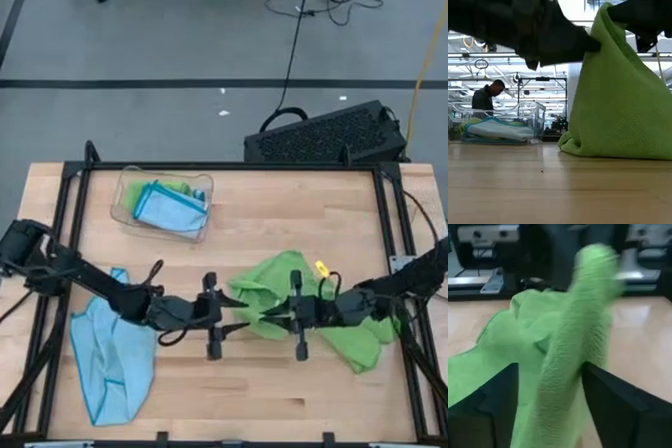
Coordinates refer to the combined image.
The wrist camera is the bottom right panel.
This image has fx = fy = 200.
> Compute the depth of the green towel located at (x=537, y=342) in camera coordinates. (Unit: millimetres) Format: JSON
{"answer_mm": 321}
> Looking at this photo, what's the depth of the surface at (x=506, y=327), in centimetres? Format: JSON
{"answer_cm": 34.3}
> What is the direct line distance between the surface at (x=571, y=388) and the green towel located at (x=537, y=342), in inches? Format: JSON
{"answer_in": 8.6}
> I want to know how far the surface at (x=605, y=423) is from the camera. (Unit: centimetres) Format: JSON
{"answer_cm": 8.2}
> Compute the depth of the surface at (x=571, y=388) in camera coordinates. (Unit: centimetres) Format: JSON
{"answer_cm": 10.6}
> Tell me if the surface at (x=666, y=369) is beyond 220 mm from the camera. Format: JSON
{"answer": true}
